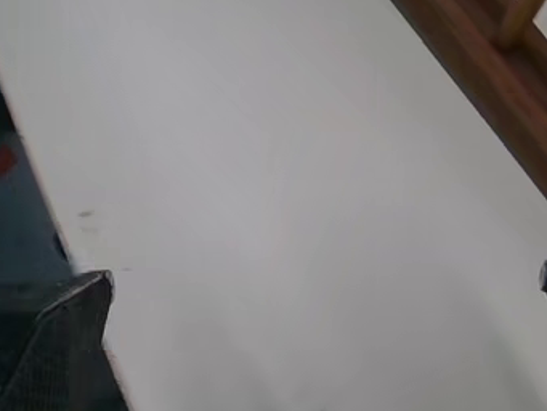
**Question:** Find the cream worktop. Give the pixel, then the depth in millimetres.
**Answer:** column 244, row 240, 214 millimetres

**Question:** distance from camera to the surface at column 348, row 170? In millimetres, please.
**Answer:** 222

**Question:** What's the camera depth reading for the surface at column 498, row 56? In millimetres, please.
**Answer:** 218

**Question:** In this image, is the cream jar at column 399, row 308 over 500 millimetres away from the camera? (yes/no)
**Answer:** no cream jar in this image

